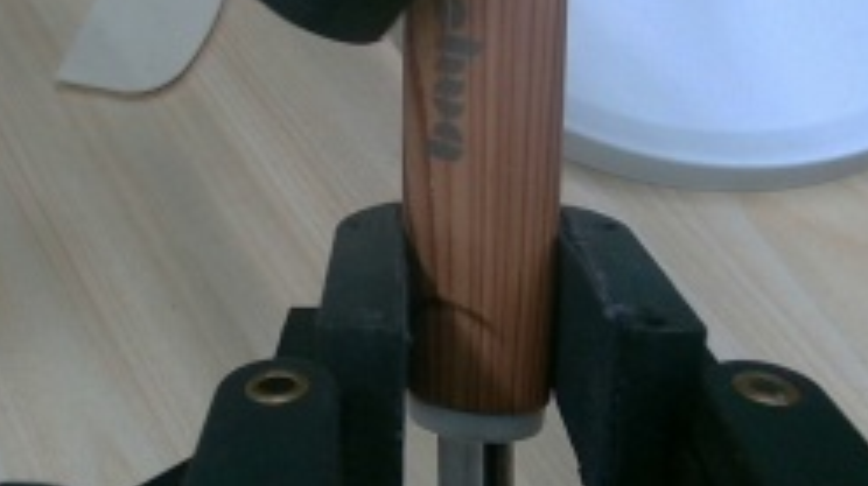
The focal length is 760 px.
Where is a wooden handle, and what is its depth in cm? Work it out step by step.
Pixel: (484, 29)
Endpoints: (408, 103), (562, 108)
Apparent size = √((562 - 408)² + (108 - 103)²) = 154 px
Physical size ≈ 1.8 cm
Distance from the camera = focal length · physical size / apparent size = 760 · 1.8 / 154 = 8.9 cm
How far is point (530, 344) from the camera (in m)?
0.088
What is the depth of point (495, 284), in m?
0.087
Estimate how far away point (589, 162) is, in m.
0.215
